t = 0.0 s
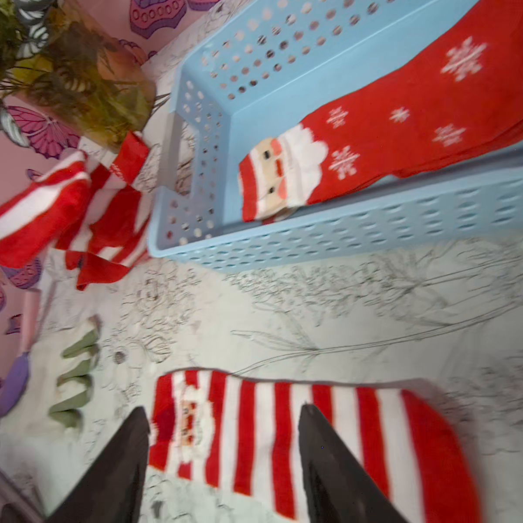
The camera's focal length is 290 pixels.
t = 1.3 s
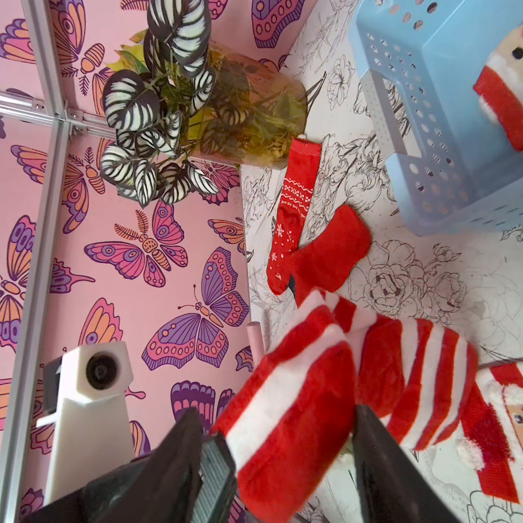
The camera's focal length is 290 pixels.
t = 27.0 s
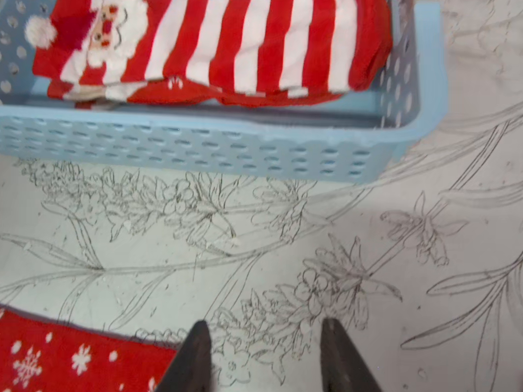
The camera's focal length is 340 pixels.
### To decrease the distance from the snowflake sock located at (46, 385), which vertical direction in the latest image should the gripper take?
Down.

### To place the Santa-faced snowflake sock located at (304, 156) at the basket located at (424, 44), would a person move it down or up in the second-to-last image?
Up.

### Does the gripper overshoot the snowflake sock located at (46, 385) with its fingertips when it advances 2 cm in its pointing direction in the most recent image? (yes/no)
No.

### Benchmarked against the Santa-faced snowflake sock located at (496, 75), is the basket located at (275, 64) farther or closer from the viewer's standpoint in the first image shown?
Farther.

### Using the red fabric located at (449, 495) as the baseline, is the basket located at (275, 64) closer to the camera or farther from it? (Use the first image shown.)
Farther.

